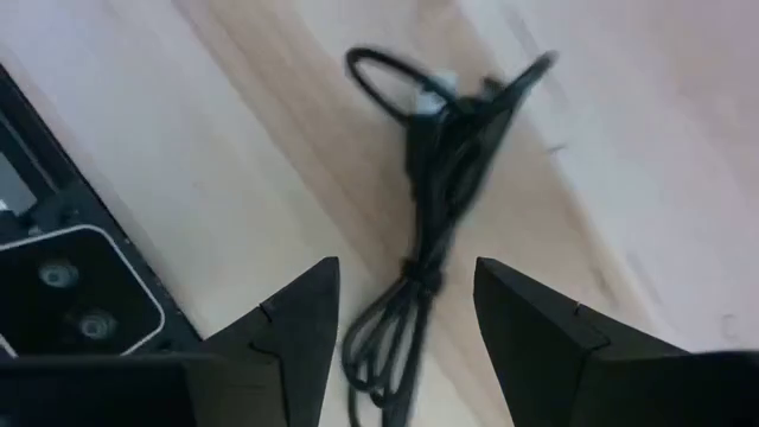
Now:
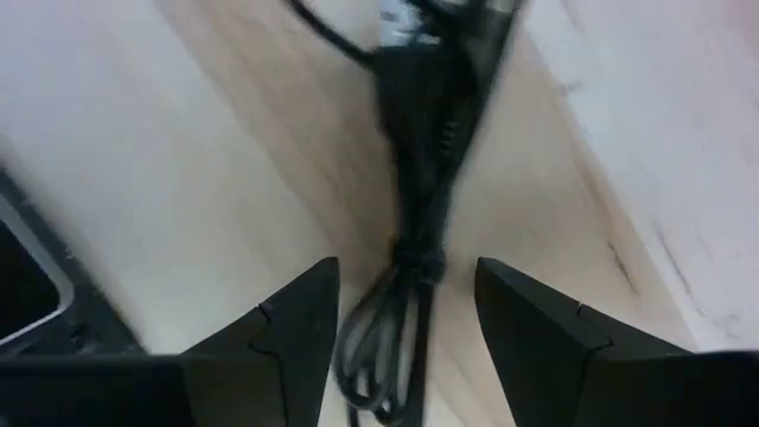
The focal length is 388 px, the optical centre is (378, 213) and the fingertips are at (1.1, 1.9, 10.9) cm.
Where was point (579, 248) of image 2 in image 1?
[569, 270]
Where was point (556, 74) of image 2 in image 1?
[547, 136]
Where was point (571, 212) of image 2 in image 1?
[561, 242]
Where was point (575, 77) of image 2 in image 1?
[562, 139]
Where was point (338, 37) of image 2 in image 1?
[388, 104]
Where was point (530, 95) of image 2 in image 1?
[527, 152]
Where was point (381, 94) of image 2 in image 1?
[408, 143]
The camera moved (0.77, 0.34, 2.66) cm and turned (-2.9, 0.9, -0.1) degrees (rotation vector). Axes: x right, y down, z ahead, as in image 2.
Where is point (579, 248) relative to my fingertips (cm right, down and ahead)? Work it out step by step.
Match in image 1: (569, 270)
Lens distortion: small
Corrected for the turn = (569, 270) rotated by (2.9, -0.9, 0.1) degrees = (560, 250)
Shift in x = 560 - 579 = -19 px
Pixels from centre = 560 - 378 = 182 px
Depth = (focal length * move right - pixels from centre * move ahead) / shift = (388 * 0.77 - 182 * 2.66) / (-19) = (298.76 - 484.12) / (-19) = -185.36 / (-19) = 9.8 cm
Right of the camera = (x - centre x) * depth / focal length = (579 - 378) * 9.8 / 388 = 5.1 cm
Down from the camera = (y - centre y) * depth / focal length = (248 - 213) * 9.8 / 388 = 0.9 cm
From the fingertips = (right, down, depth) - fingertips = (5.1, 0.9, 9.8) - (1.1, 1.9, 10.9) = (4.0, -1.0, -1.1) cm
Between the fingers? maybe
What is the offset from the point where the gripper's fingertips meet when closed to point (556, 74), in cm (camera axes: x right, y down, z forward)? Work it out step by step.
Match in image 1: (547, 136)
Lens distortion: small
Corrected for the turn = (547, 136) rotated by (2.9, -0.9, 0.1) degrees = (542, 116)
Shift in y = 116 - 74 = 42 px
Pixels from centre = 116 - 213 = -97 px
Depth = (focal length * move down - pixels from centre * move ahead) / shift = (388 * 0.34 - (-97) * 2.66) / 42 = (131.92 - (-258.02)) / 42 = 389.94 / 42 = 9.3 cm
Right of the camera = (x - centre x) * depth / focal length = (556 - 378) * 9.3 / 388 = 4.3 cm
Down from the camera = (y - centre y) * depth / focal length = (74 - 213) * 9.3 / 388 = -3.3 cm
From the fingertips = (right, down, depth) - fingertips = (4.3, -3.3, 9.3) - (1.1, 1.9, 10.9) = (3.2, -5.2, -1.6) cm
Between the fingers? no
